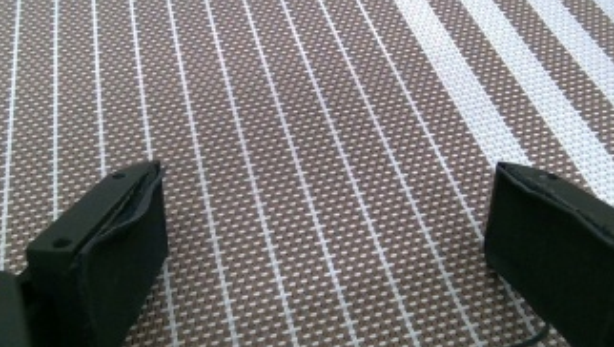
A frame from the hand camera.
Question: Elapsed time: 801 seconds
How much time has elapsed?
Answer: 801 seconds

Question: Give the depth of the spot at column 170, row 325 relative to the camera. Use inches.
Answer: 3.7

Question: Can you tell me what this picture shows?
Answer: Two gripper fingers are held apart over a brown woven surface with pale stripes, and nothing is between them.

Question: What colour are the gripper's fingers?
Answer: The gripper's fingers are black.

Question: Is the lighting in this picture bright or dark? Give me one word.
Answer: Bright

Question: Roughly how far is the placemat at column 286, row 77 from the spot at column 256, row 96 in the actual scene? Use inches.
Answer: 0.5

